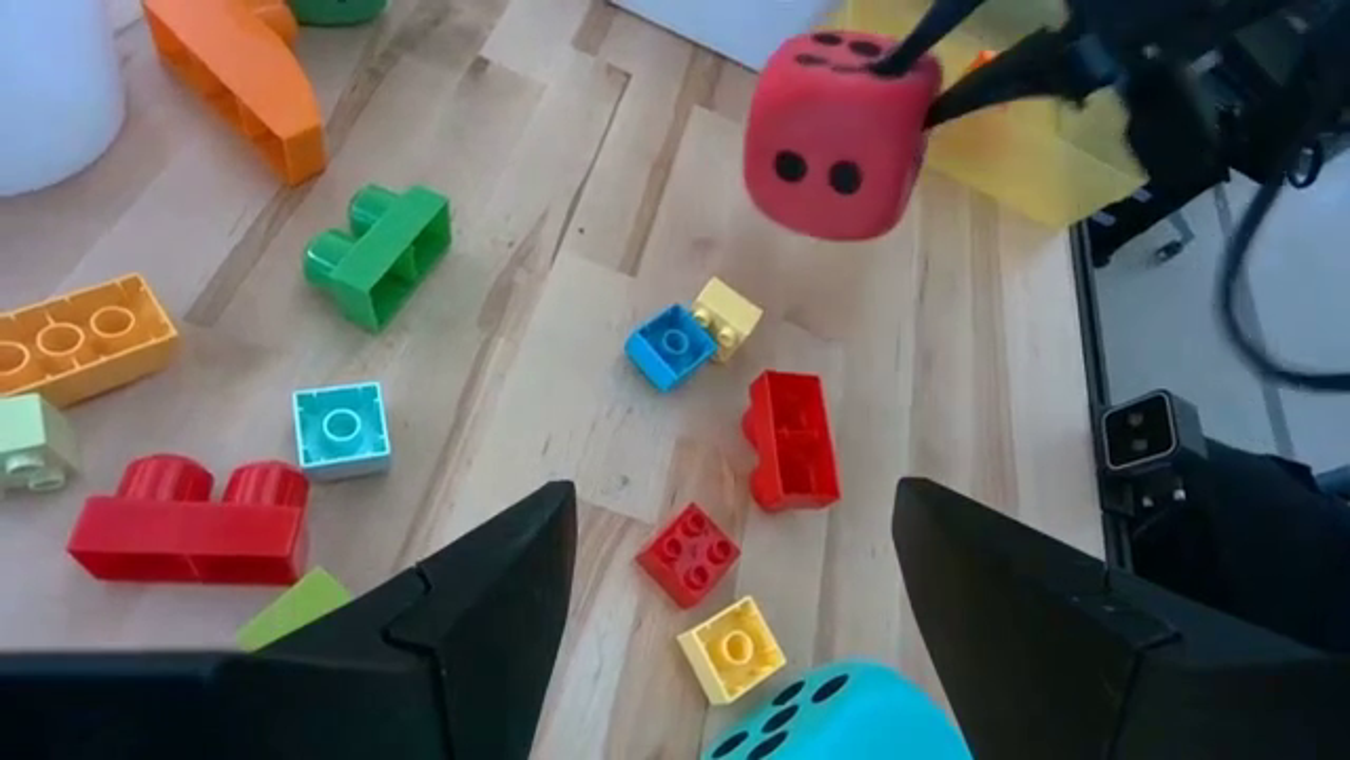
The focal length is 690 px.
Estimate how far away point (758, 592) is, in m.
0.320
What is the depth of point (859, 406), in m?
0.389
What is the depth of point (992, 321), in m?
0.462
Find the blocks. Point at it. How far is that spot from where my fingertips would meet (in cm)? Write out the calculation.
Where the fingertips would meet: at (744, 505), depth ≈ 11.0 cm
Blocks: at (792, 435), depth ≈ 31.9 cm
Forward = object depth − fingertip depth = 31.9 − 11.0 = 20.9 cm
Right of the fingertips ≈ 4.2 cm
Down from the fingertips ≈ 0.4 cm
Straight-line distance = √(forward² + right² + down²) = √(20.9² + 4.2² + 0.4²) = 21.3 cm
